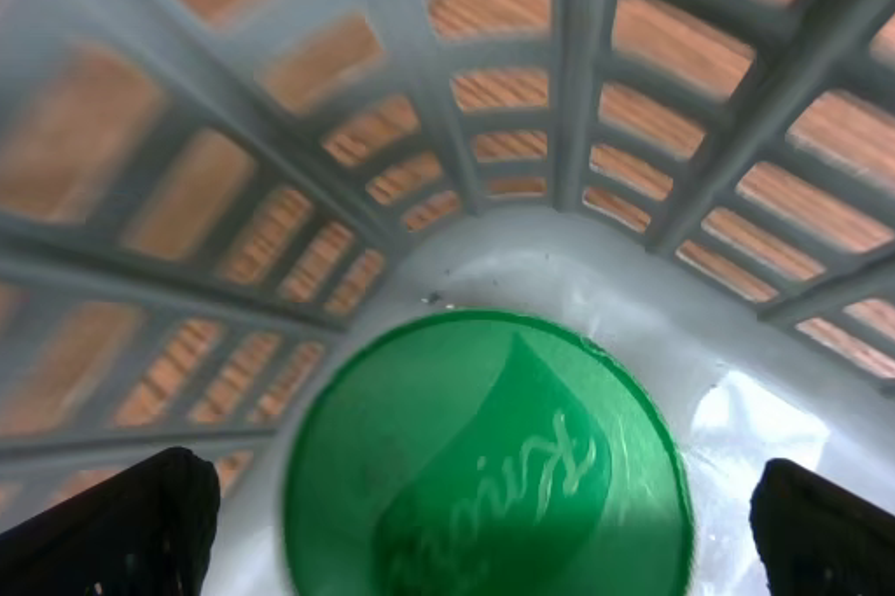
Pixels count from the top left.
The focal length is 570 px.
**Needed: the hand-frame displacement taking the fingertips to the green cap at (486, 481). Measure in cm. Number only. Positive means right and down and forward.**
[0.2, -0.5, -0.4]

